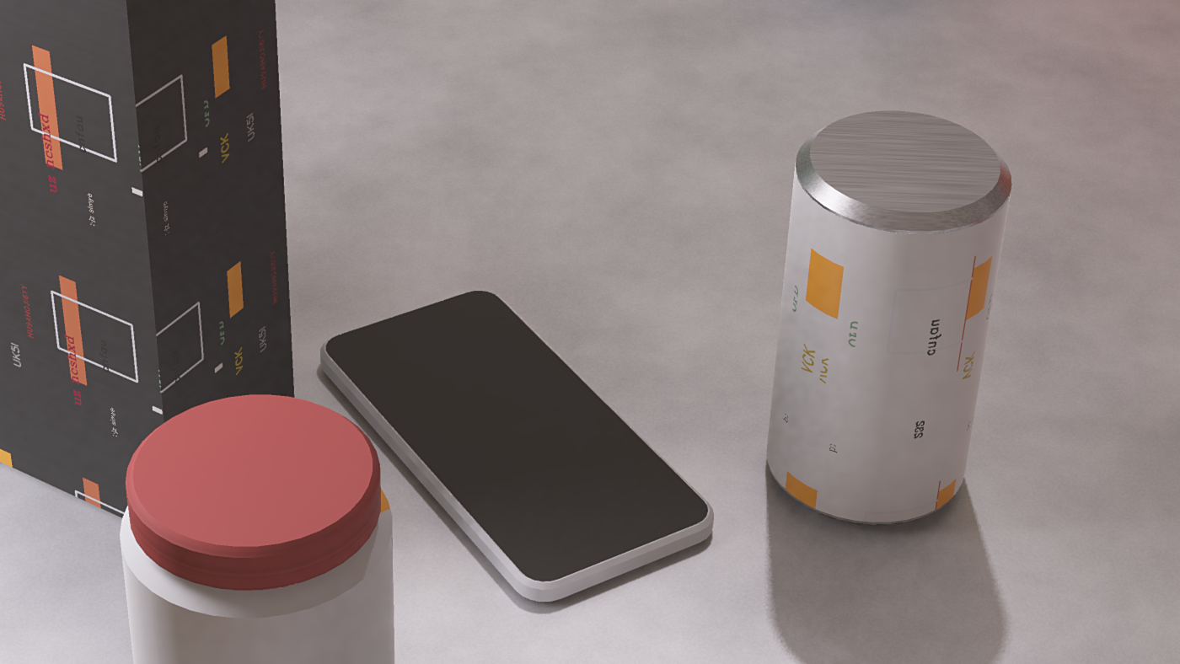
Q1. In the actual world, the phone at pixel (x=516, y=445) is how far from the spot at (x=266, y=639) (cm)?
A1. About 19.1 centimeters.

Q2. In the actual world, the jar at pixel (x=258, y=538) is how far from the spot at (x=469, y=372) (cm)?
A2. About 22.6 centimeters.

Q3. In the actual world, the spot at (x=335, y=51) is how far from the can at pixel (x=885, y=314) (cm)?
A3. About 36.8 centimeters.

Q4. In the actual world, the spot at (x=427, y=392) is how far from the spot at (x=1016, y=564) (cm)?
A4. About 20.5 centimeters.

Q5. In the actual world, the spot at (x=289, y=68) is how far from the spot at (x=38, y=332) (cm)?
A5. About 28.6 centimeters.

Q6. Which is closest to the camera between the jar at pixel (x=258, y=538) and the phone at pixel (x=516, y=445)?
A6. The jar.

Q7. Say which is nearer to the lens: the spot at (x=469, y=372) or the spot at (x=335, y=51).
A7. The spot at (x=469, y=372).

